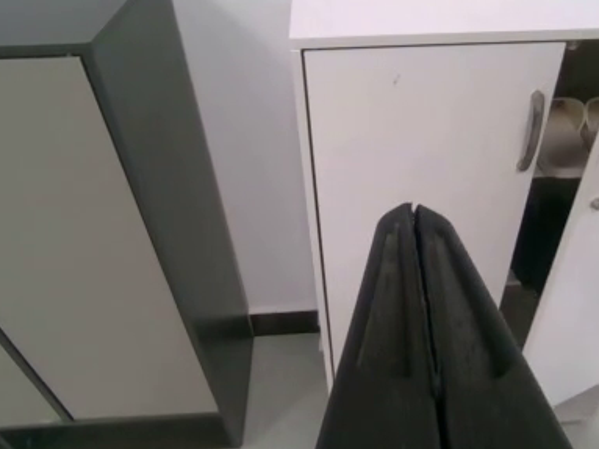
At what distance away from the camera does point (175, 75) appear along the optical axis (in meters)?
0.73

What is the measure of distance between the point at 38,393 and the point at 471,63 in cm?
80.8

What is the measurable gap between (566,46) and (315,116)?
250 mm

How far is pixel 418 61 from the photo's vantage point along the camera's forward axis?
1.563 ft

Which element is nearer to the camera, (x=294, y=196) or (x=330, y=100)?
(x=330, y=100)

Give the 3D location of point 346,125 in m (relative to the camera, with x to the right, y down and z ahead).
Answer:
(0.047, -0.099, 0.523)

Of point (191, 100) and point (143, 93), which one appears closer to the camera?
point (143, 93)

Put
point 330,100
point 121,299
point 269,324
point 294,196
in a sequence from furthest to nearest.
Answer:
1. point 269,324
2. point 294,196
3. point 121,299
4. point 330,100

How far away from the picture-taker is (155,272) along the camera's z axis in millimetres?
672

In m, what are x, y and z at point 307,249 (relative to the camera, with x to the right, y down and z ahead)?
(0.016, 0.049, 1.032)

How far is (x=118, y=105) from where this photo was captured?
537mm

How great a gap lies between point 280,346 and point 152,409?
1.074 feet

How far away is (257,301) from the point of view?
1145 millimetres

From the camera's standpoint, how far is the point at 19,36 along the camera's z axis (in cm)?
51.0

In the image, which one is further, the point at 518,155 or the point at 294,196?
the point at 294,196

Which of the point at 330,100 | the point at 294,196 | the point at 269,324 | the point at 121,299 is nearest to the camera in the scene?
the point at 330,100

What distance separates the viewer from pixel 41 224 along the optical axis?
2.052 ft

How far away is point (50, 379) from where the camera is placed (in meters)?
0.84

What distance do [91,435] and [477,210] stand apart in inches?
31.37

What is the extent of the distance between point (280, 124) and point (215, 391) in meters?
0.45

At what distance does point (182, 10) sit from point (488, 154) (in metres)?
0.47

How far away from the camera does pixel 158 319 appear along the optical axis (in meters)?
0.73

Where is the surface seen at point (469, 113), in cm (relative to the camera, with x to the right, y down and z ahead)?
(17.1, -11.2, 51.1)
